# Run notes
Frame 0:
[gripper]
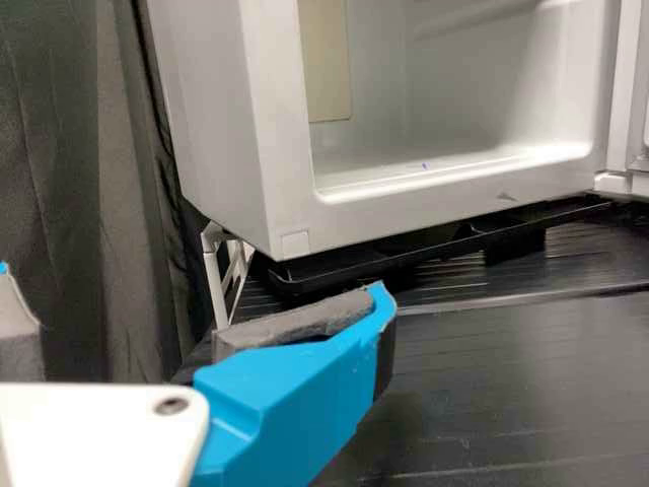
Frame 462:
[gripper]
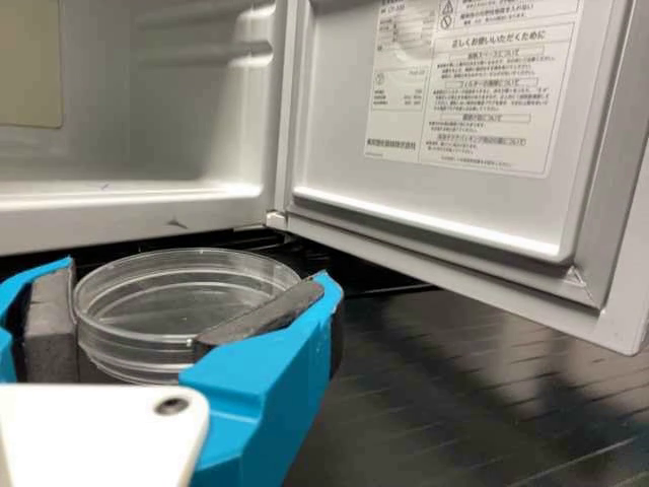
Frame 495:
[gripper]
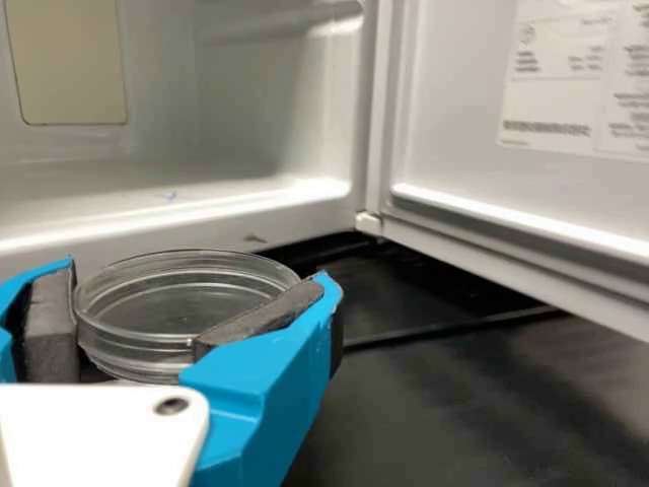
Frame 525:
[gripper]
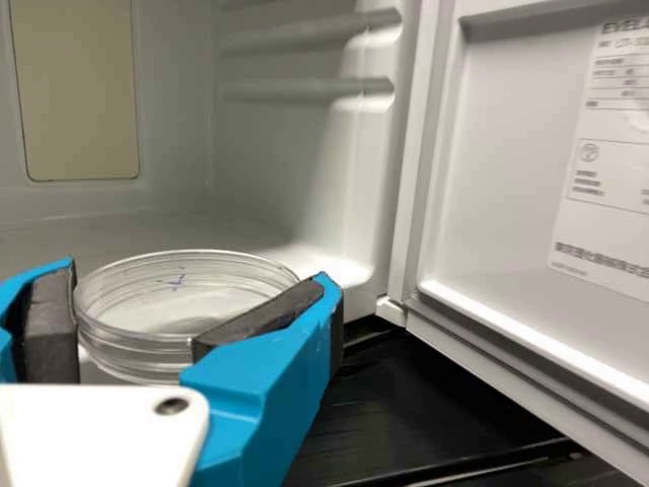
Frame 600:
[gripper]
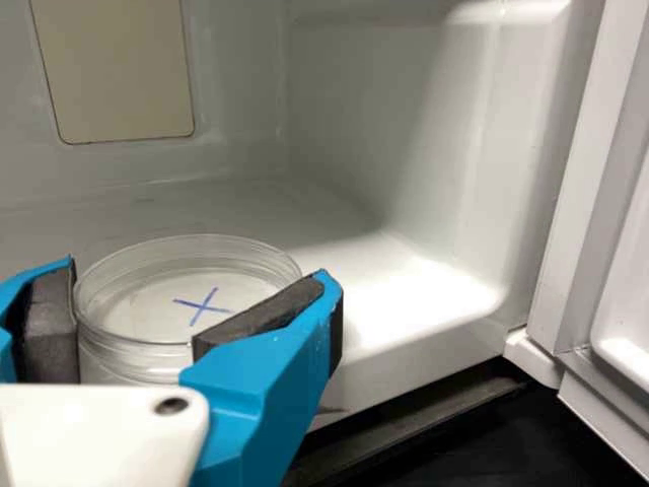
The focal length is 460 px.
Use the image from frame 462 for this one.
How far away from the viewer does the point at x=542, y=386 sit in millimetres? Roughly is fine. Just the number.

270

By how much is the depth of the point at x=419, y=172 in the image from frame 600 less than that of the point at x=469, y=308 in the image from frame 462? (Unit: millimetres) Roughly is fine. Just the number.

125

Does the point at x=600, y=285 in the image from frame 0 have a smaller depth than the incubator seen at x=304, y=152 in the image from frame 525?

yes

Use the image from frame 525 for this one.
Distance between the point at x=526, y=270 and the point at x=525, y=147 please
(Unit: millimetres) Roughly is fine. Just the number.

66

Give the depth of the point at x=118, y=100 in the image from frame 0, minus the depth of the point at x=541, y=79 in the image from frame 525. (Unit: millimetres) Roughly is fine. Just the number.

493

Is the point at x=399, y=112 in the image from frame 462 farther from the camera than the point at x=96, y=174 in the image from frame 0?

no

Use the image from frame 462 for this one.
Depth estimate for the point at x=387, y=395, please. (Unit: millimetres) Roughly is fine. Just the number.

248

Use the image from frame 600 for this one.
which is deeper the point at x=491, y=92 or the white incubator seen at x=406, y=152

white incubator seen at x=406, y=152

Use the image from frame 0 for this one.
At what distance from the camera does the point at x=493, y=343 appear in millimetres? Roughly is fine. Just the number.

247

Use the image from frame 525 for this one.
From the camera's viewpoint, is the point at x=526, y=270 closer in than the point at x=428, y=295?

yes

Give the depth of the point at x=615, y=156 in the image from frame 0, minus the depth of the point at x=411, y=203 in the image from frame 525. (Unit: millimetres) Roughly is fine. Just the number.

68

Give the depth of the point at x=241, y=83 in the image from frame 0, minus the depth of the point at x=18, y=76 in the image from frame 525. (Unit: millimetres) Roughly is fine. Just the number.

-155

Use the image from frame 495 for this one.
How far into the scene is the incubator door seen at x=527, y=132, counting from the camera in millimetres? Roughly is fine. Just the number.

253

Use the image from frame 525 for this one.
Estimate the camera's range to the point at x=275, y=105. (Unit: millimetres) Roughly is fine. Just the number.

438

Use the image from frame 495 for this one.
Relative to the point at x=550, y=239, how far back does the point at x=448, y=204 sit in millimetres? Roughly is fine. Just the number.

55

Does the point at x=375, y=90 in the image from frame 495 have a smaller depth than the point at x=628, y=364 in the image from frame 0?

no

